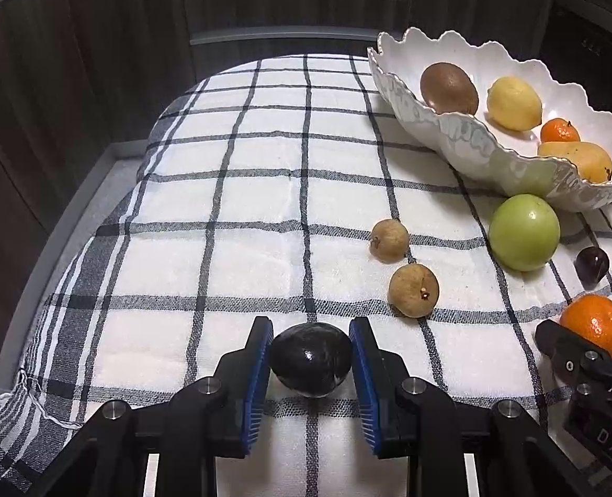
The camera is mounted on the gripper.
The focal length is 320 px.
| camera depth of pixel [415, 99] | 185 millimetres |
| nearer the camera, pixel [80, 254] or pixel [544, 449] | pixel [544, 449] |
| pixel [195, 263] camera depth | 176 millimetres |
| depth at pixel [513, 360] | 137 millimetres |
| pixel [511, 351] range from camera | 141 millimetres |
